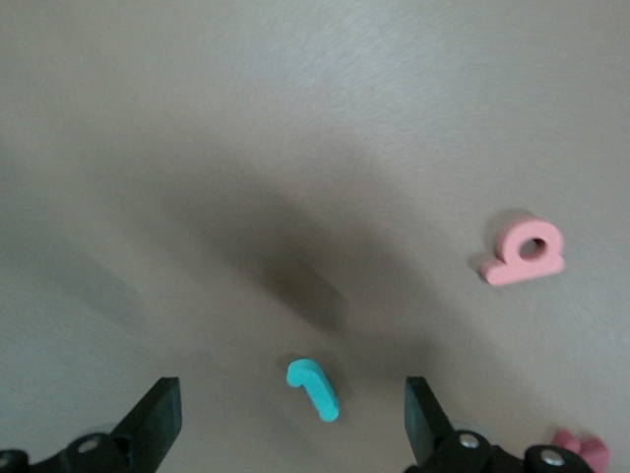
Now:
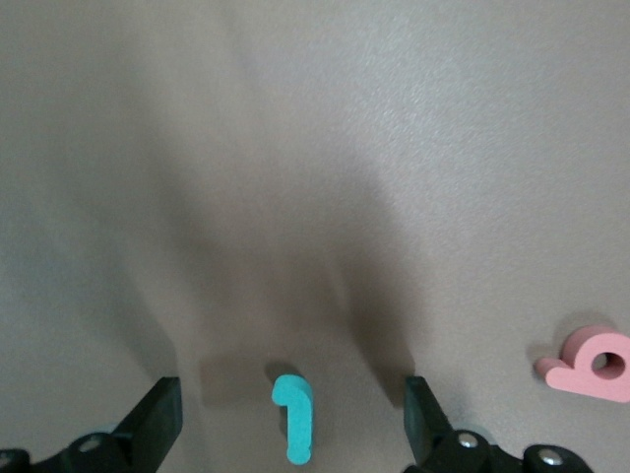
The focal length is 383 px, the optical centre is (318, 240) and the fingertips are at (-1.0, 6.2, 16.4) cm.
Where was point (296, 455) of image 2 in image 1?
[327, 414]
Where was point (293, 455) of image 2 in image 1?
[324, 415]
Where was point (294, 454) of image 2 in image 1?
[325, 414]
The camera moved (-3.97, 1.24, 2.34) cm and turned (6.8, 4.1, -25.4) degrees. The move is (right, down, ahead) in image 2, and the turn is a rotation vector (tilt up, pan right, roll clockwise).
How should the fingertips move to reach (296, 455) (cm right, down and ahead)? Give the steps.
In image 1: (327, 414)
Lens distortion: small
Without the rotation = (327, 414) rotated by (-6.8, -4.1, 25.4) degrees = (209, 452)
Disparity in x = 209 − 296 = -87 px
Pixels from centre = 209 − 318 = -109 px
Depth = (focal length × move right − pixels from centre × move ahead) / disparity = (383 × (-3.97) − (-109) × 2.34) / (-87) = (-1520.51 − (-255.06)) / (-87) = -1265.45 / (-87) = 14.5 cm
Right of the camera = (x − centre x) × depth / focal length = (296 − 318) × 14.5 / 383 = -0.8 cm
Down from the camera = (y − centre y) × depth / focal length = (455 − 240) × 14.5 / 383 = 8.1 cm
From the fingertips = (right, down, depth) − fingertips = (-0.8, 8.1, 14.5) − (-1.0, 6.2, 16.4) = (0.2, 1.9, -1.9) cm
Is that point where the fingertips would close? no
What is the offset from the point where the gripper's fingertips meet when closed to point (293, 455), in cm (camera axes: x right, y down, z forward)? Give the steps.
In image 1: (324, 415)
Lens distortion: small
Without the rotation = (324, 415) rotated by (-6.8, -4.1, 25.4) degrees = (205, 452)
Disparity in x = 205 − 293 = -88 px
Pixels from centre = 205 − 318 = -113 px
Depth = (focal length × move right − pixels from centre × move ahead) / disparity = (383 × (-3.97) − (-113) × 2.34) / (-88) = (-1520.51 − (-264.42)) / (-88) = -1256.09 / (-88) = 14.3 cm
Right of the camera = (x − centre x) × depth / focal length = (293 − 318) × 14.3 / 383 = -0.9 cm
Down from the camera = (y − centre y) × depth / focal length = (455 − 240) × 14.3 / 383 = 8.0 cm
From the fingertips = (right, down, depth) − fingertips = (-0.9, 8.0, 14.3) − (-1.0, 6.2, 16.4) = (0.1, 1.8, -2.1) cm
Is that point where the fingertips would close? maybe
